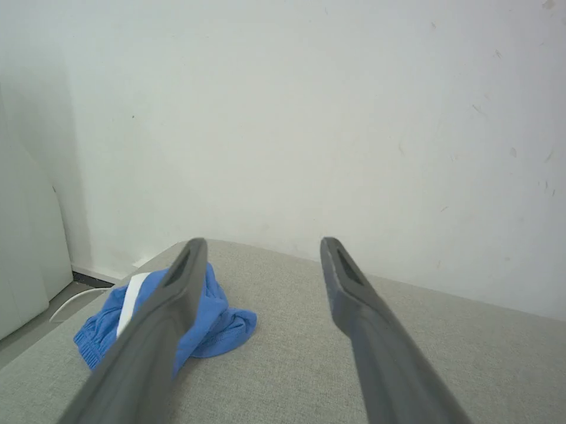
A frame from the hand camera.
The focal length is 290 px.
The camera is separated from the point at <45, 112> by 792 mm.
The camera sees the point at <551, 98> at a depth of 494 mm.
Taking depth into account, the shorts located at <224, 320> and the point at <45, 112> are 874 mm apart.
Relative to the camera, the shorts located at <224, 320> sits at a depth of 330 mm.
